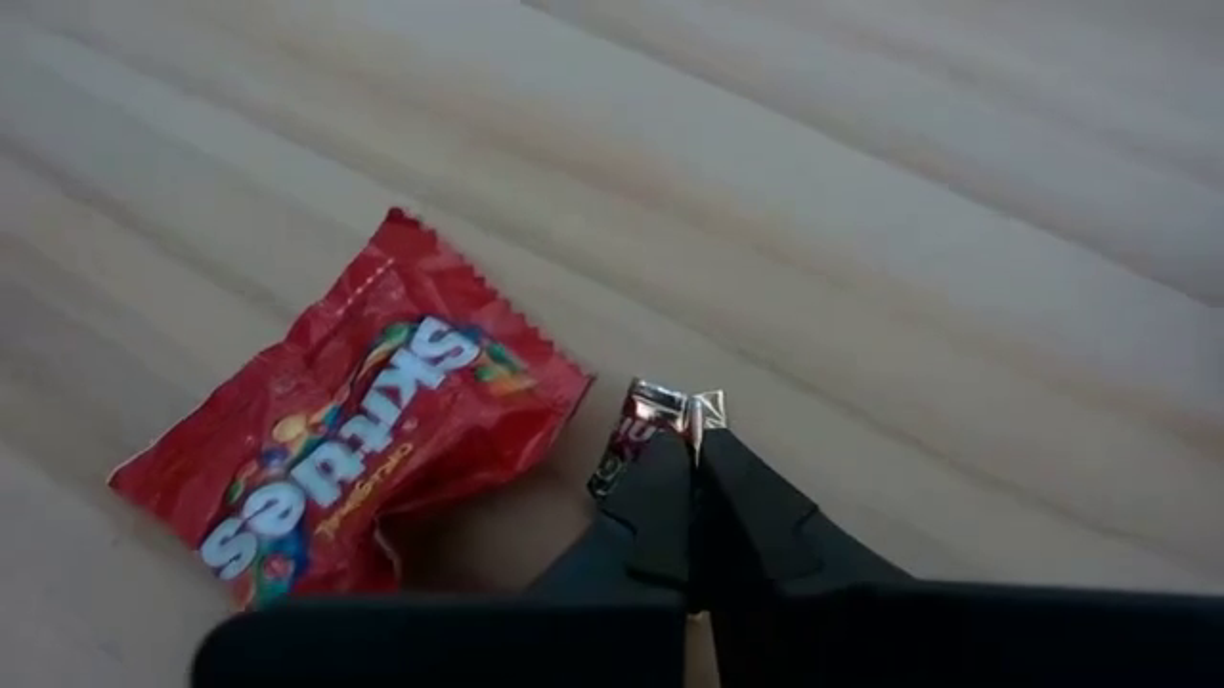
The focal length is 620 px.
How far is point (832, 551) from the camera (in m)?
0.06
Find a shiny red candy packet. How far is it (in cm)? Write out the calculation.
Pixel: (393, 411)
Opposite edges: (214, 571), (503, 300)
Size in pixels = sqrt((503 - 214)**2 + (571 - 300)**2) = 396 px
Real size ~ 6.8 cm
Distance = focal length * real size / size in pixels = 620 * 6.8 / 396 = 10.6 cm
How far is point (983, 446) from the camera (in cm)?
11.8
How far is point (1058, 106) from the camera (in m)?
0.14
